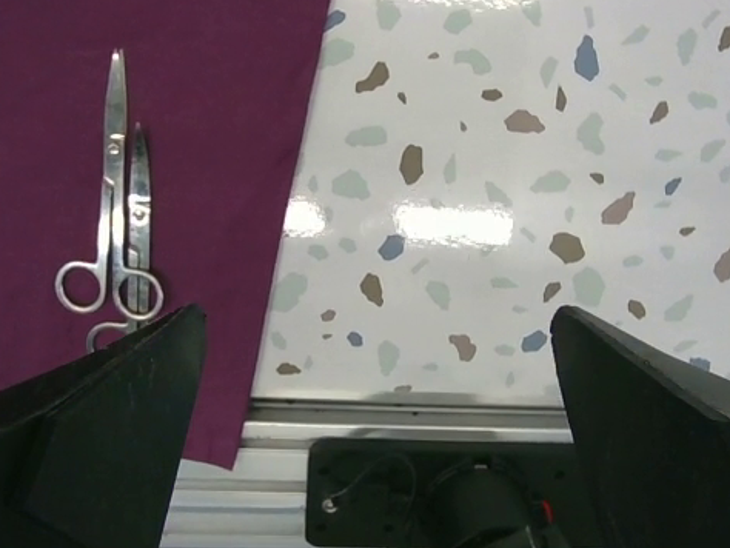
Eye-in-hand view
The spot at pixel 655,250 appears at a camera distance of 13 in.
Relative to the camera, the spot at pixel 396,36 sits at a depth of 11 in.
Comparing how far the spot at pixel 407,57 and the spot at pixel 217,374 are from the camera, the farther is the spot at pixel 217,374.
The distance of the spot at pixel 655,250 from the spot at pixel 5,177 is about 14 in.
The distance of the spot at pixel 116,333 from the spot at pixel 653,53 is about 13 in.
